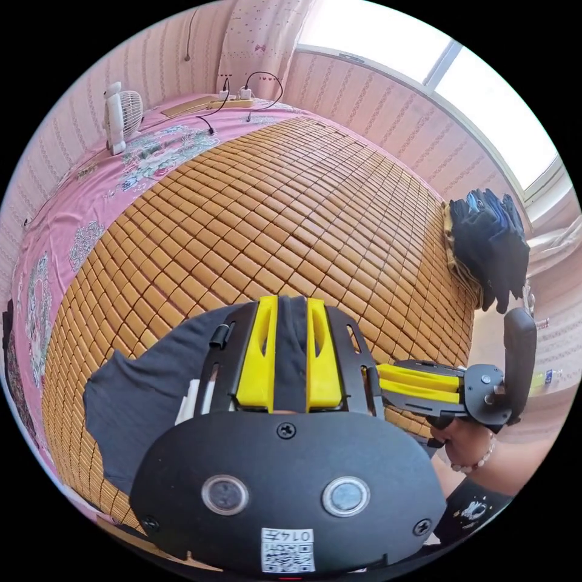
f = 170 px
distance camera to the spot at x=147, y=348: 17 cm
